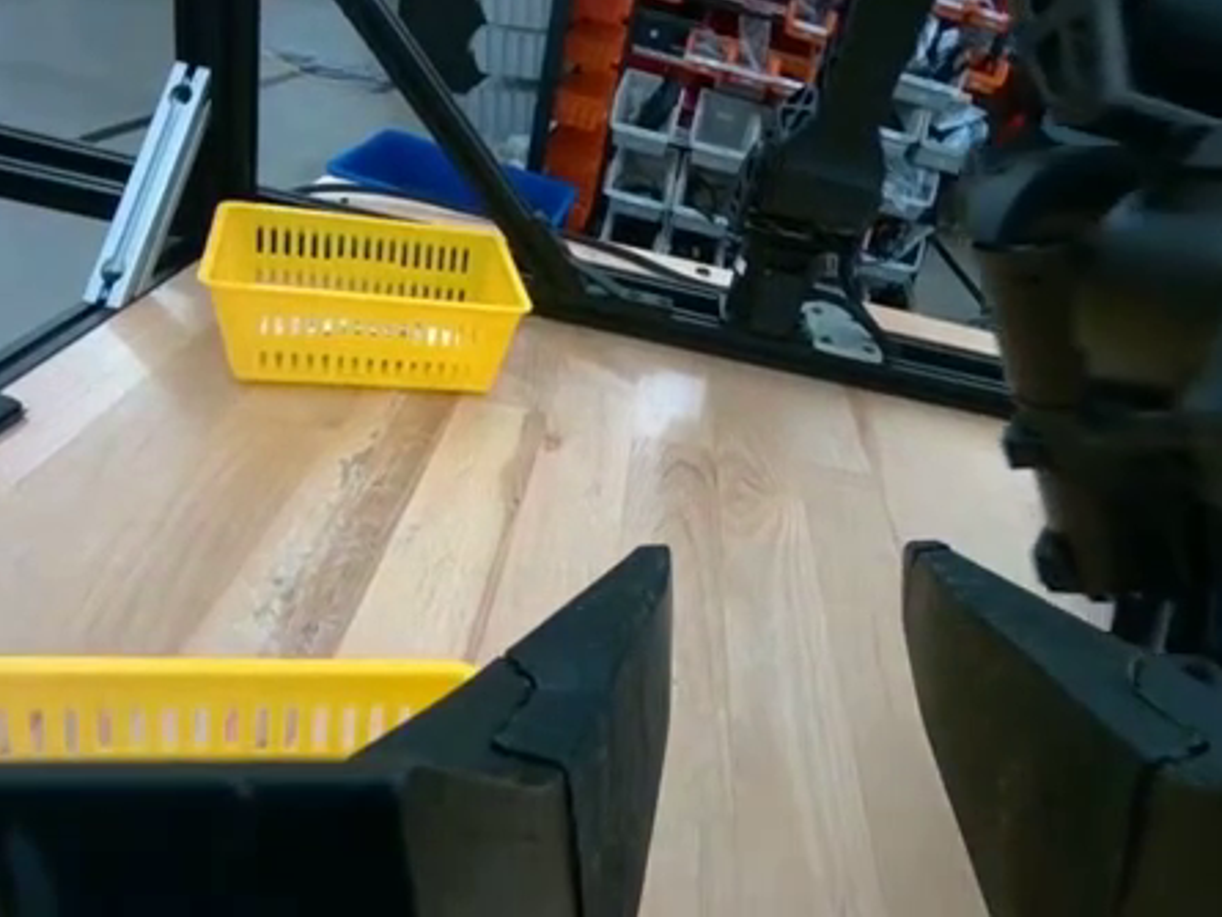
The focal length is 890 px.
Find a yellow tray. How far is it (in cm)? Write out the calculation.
Position in the image: (361, 300)
Opposite edges: (209, 290), (527, 306)
Apparent span = √((527 - 209)² + (306 - 290)²) = 318 px
True span ≈ 14.8 cm
Distance = focal length × true span / apparent span = 890 × 14.8 / 318 = 41.4 cm
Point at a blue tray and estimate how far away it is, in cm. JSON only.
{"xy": [399, 163], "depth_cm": 216.2}
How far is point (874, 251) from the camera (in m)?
2.20
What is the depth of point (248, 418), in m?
0.41
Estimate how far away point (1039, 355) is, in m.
0.24
